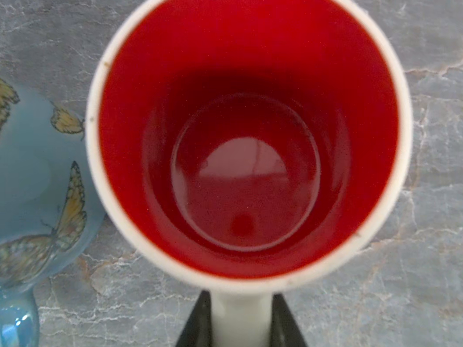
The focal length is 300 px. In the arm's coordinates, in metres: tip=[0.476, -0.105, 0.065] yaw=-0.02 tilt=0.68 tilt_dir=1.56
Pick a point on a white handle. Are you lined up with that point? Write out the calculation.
White handle: pixel (240, 329)
Where the gripper would land, going straight down: (242, 296)
Offset right in the image ≈ 0.000 m
Offset up in the image ≈ -0.003 m
Image right, in the arm's axes = (cos(yaw), sin(yaw)) = (cos(-0.02), sin(-0.02)) = (1.000, -0.020)
Image up, in the arm's axes = (-sin(yaw), cos(yaw)) = (0.020, 1.000)
Move = offset right · image right + offset up · image up = 0.000 · (1.000, -0.020) + (-0.003) · (0.020, 1.000) = (0.000, -0.003) m
Goal = tip + move = (0.476, -0.105) + (0.000, -0.003) = (0.476, -0.108) m
Distance to move = √(0.000² + (-0.003)²) = 0.003 m
Lined up (within 0.02 m)? 0.003 < 0.02, so yes
